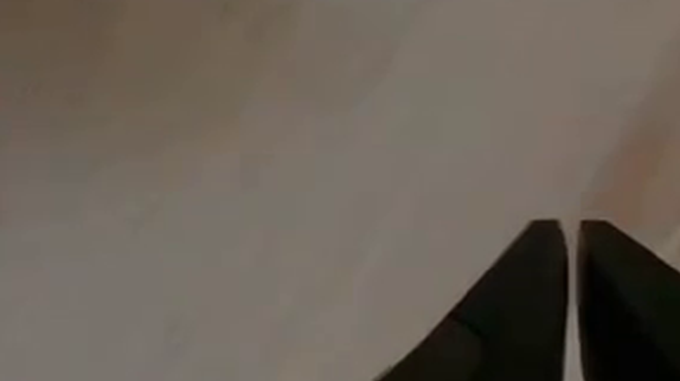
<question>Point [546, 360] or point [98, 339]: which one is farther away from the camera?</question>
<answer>Farther: point [98, 339]</answer>
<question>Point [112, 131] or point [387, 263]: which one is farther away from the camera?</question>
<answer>Farther: point [387, 263]</answer>
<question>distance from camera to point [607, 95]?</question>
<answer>Point [607, 95] sits about 0.162 metres away.</answer>
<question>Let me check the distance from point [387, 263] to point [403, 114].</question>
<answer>Roughly 0.032 metres.</answer>
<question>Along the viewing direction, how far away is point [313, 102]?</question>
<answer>Roughly 0.144 metres from the viewpoint.</answer>
